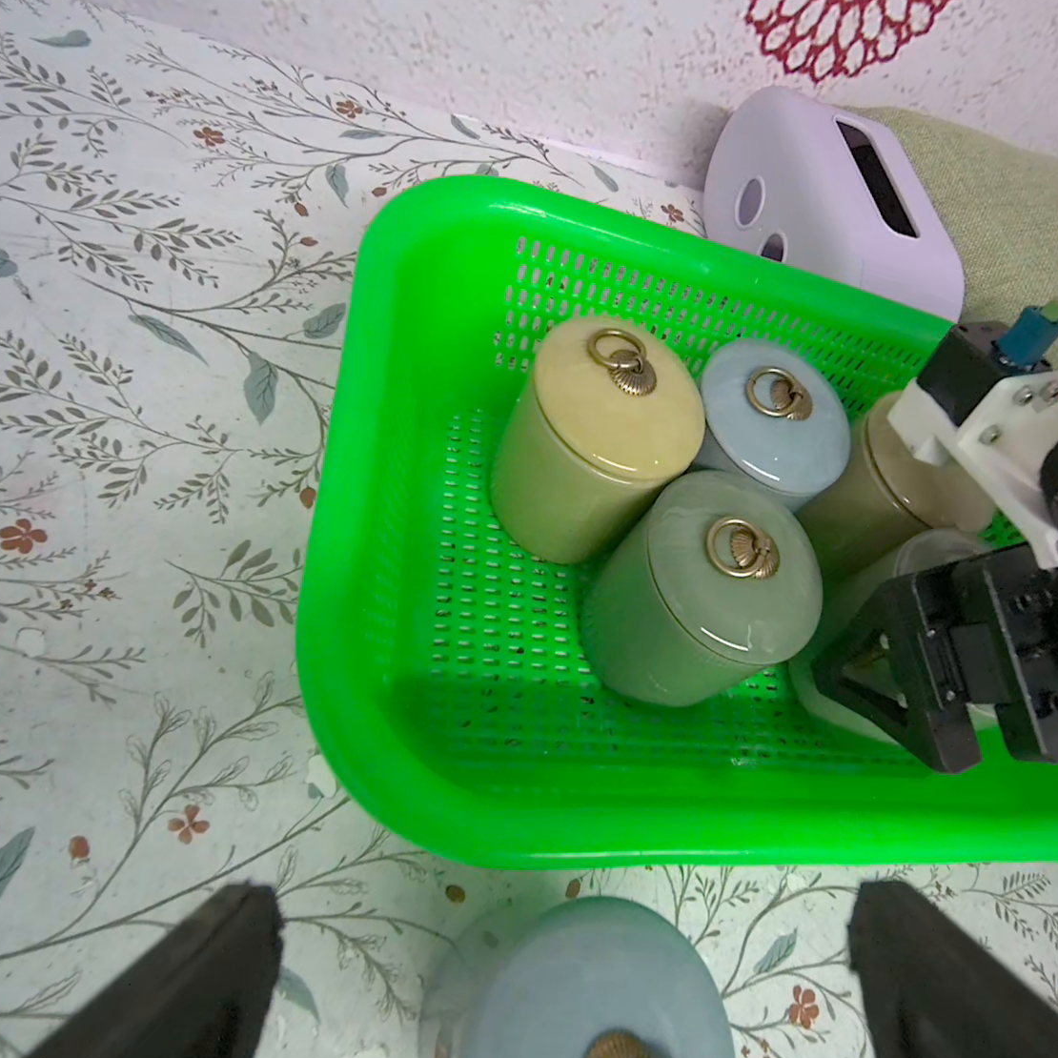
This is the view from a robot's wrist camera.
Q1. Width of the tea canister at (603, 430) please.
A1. 7.4 cm

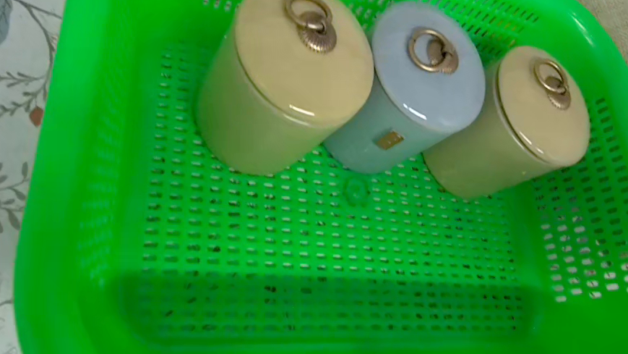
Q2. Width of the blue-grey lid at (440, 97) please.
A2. 7.6 cm

